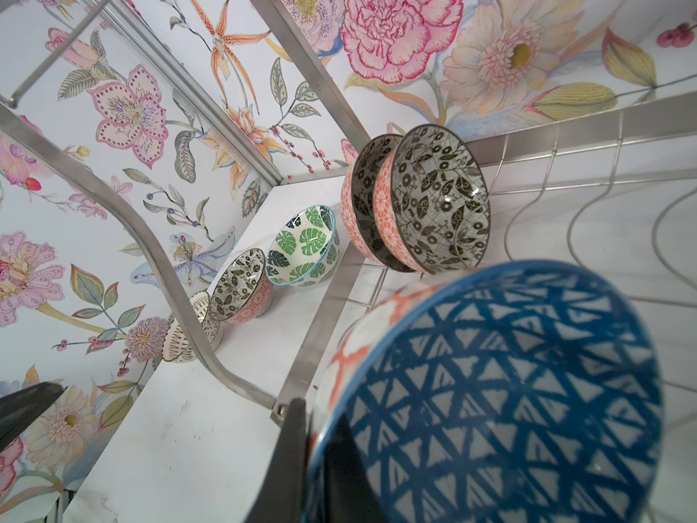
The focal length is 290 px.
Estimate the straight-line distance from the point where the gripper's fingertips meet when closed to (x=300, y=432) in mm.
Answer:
20

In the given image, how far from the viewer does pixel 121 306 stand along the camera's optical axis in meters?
0.541

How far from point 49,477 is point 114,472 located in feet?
0.602

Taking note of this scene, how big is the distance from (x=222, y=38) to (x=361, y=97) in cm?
25.7

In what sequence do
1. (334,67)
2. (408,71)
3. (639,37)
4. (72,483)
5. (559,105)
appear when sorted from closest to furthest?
1. (639,37)
2. (559,105)
3. (408,71)
4. (334,67)
5. (72,483)

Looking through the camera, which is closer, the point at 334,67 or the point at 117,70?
the point at 334,67

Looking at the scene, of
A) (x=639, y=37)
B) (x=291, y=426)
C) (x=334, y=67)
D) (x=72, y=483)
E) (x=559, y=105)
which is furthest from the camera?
(x=72, y=483)

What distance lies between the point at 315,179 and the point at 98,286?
477 mm

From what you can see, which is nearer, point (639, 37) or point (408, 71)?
point (639, 37)

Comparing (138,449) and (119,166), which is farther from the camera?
(119,166)

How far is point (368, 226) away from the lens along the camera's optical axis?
9.45 inches

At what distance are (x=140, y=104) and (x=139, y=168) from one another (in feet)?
0.383

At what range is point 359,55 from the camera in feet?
1.277

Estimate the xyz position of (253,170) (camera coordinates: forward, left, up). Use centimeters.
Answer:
(71.2, 24.5, 21.8)

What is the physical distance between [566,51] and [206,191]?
0.635 m

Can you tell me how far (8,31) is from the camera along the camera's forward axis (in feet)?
1.271

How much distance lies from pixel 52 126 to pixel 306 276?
52.0cm

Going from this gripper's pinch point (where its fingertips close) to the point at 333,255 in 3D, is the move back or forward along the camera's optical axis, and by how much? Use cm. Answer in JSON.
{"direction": "forward", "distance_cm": 28.1}

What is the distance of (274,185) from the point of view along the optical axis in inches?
28.80

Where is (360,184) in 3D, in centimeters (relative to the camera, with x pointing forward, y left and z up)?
(23.9, -0.8, 5.9)

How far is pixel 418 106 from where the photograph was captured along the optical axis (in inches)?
16.23

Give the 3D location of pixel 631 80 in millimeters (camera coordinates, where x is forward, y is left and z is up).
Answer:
(302, -260, 157)

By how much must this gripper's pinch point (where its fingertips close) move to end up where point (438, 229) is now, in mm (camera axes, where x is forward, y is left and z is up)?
(192, -95, 77)

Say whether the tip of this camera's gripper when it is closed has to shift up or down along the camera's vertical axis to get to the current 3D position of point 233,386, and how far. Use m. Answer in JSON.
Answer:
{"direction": "down", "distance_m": 0.041}

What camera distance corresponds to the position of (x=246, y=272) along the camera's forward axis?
0.478 metres

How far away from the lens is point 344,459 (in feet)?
0.230

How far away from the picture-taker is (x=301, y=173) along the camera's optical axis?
0.676 metres
